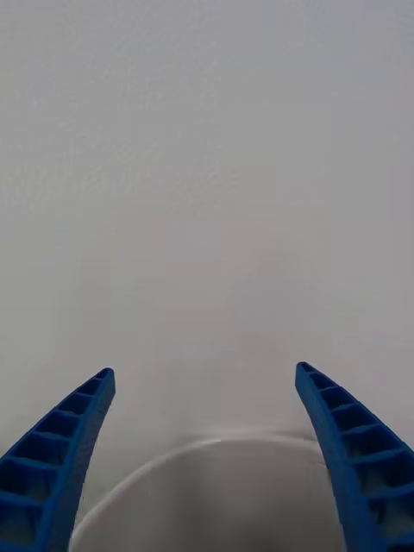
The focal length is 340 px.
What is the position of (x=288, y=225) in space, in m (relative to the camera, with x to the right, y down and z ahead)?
(0.046, -0.028, 0.188)

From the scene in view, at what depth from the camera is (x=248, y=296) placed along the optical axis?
8.07 inches

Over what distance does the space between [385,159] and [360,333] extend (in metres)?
0.10

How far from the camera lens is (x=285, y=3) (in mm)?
153

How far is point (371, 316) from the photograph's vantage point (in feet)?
0.66

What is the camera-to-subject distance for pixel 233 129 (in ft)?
0.57

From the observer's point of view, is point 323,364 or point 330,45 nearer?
point 330,45

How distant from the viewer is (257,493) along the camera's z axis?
0.745ft

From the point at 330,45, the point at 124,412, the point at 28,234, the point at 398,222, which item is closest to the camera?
the point at 330,45

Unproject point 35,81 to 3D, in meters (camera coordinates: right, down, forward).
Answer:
(-0.088, -0.101, 0.174)

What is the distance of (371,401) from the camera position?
0.733 feet

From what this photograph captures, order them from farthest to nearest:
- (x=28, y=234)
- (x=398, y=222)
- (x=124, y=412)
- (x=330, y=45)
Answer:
(x=124, y=412), (x=28, y=234), (x=398, y=222), (x=330, y=45)

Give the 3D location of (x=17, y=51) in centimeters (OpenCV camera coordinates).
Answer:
(-9.5, -11.4, 16.9)

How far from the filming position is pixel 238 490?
0.753 ft

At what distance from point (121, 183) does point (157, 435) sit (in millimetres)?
183

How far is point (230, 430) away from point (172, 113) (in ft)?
0.69

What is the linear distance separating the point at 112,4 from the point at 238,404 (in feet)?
0.79

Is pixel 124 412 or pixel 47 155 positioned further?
pixel 124 412

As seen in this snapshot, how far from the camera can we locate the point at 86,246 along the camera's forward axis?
0.20 m

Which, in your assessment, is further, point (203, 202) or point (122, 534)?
point (122, 534)

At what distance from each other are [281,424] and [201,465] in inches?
2.49

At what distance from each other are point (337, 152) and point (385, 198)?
1.43 inches

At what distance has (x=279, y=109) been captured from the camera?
168 mm
